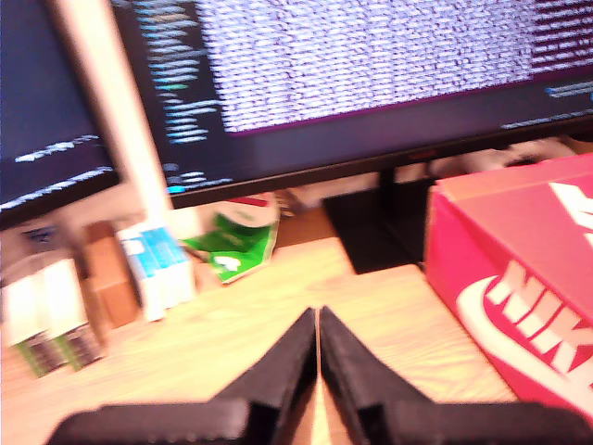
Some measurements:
Does the shoebox at (519, 279) sit beyond the 700 mm mark from the camera? Return a boolean.
=> false
Does the spot at (392, 209) sit beyond the 280 mm mark from the camera? Return a boolean.
=> true
Does the spot at (339, 42) sit beyond the 630 mm mark from the camera? Return a boolean.
=> false
Does the spot at (337, 78) sit beyond the 600 mm mark from the camera? Return a boolean.
=> false
Does the spot at (156, 134) sit beyond the 200 mm mark from the camera? Return a boolean.
=> true
